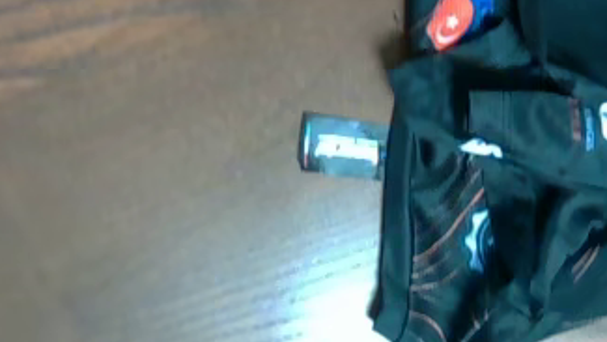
the small black tag at pixel (340, 146) span across: 1.2 in
the small black tag at pixel (340, 146) depth from viewpoint: 12.8 in
